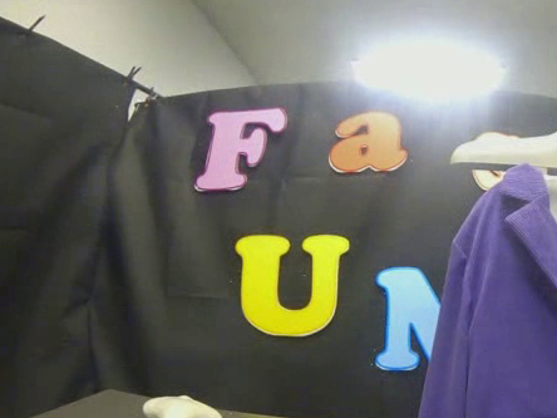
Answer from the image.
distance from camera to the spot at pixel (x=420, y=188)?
1108 millimeters.

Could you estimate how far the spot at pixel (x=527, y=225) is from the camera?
419 millimeters.

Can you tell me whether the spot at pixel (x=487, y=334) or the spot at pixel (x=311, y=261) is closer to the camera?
The spot at pixel (x=487, y=334).

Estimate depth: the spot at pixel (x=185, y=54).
2162 millimeters.

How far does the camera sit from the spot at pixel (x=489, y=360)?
395 millimeters.

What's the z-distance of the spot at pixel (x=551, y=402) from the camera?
345 millimeters.

